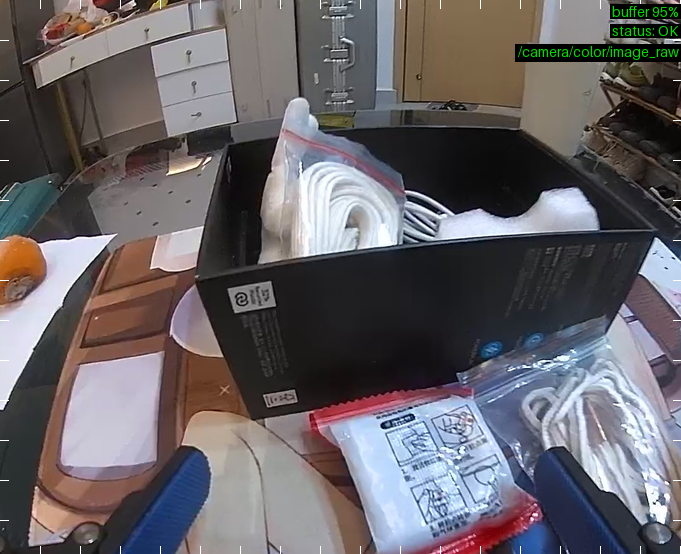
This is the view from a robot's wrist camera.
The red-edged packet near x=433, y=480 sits 10.4 cm from the camera.
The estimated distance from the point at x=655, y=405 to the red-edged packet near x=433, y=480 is 13.2 cm.
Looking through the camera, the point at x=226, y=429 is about 14.6 cm away.
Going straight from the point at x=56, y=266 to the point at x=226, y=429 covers 23.1 cm.
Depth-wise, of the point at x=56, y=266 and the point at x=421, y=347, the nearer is the point at x=421, y=347.
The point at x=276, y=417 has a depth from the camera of 15.0 cm.
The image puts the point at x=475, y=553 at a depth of 9.2 cm.
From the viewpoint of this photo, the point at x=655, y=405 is 13.8 cm away.
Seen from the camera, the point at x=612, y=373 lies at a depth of 13.4 cm.
